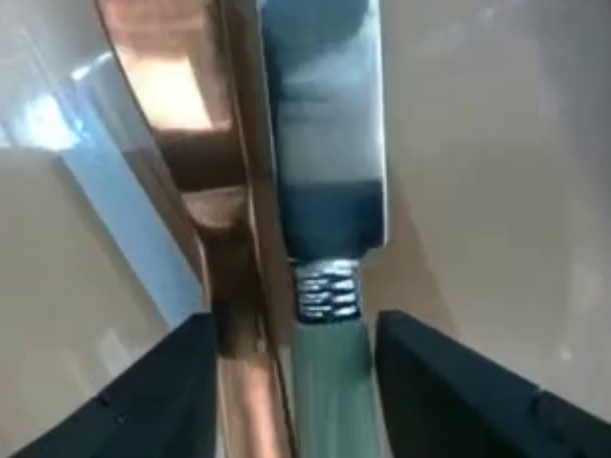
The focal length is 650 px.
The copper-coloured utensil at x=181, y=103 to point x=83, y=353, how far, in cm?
Best guess: 5.0 cm.
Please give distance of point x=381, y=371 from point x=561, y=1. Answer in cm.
Roughly 6.8 cm.
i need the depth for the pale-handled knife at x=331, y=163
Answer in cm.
It's about 10.4 cm away.
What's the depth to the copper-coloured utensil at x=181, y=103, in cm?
About 10.6 cm from the camera.
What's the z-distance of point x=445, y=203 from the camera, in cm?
Looks like 11.8 cm.
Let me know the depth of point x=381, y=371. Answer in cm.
Roughly 10.4 cm from the viewpoint.
